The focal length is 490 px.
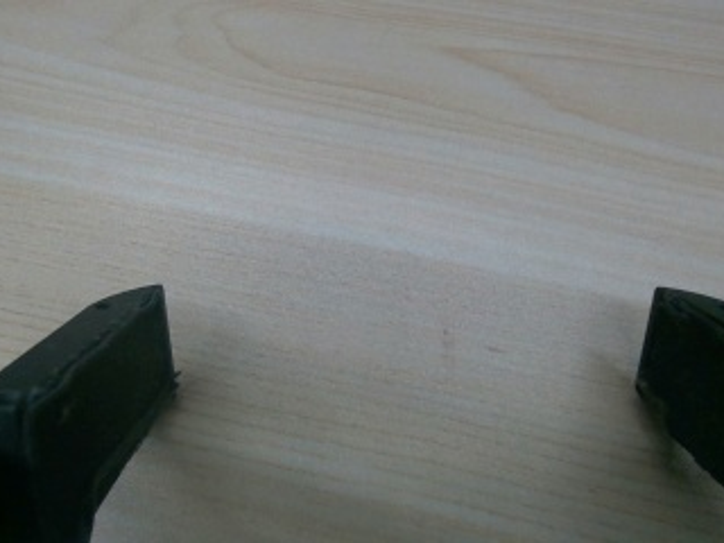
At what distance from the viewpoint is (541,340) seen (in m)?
0.125

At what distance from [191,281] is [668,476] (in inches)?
4.95

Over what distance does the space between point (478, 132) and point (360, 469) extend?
0.104 m

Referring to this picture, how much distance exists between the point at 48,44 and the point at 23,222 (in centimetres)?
7.2

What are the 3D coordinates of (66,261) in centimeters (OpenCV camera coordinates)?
(-8.0, -0.3, 13.3)

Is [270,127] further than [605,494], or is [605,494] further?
[270,127]

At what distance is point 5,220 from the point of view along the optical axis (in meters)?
0.138

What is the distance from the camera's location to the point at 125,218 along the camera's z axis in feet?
0.455

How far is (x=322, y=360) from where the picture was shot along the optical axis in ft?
0.402

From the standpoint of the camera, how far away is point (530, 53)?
6.61 inches

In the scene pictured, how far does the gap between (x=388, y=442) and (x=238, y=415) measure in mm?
36

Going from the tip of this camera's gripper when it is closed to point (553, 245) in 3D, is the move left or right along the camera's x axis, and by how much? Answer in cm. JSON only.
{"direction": "right", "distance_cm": 4.4}

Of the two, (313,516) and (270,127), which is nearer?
(313,516)

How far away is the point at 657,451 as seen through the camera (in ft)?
0.376

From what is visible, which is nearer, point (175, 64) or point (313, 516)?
point (313, 516)

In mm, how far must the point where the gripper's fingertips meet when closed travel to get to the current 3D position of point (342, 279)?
24

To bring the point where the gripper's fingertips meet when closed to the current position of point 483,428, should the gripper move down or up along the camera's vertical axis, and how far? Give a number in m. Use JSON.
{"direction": "down", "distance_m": 0.031}

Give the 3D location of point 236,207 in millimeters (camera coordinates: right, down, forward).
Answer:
(-36, -18, 141)

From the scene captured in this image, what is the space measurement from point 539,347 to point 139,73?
151 mm

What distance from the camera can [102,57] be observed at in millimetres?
165

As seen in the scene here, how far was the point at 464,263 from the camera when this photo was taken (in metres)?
0.134

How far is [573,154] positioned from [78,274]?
14.6cm

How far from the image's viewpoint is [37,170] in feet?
0.477

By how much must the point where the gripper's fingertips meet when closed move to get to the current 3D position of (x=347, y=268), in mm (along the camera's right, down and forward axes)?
(-13, -7, 20)

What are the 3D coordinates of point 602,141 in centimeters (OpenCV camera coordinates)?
(7.5, -4.0, 15.1)
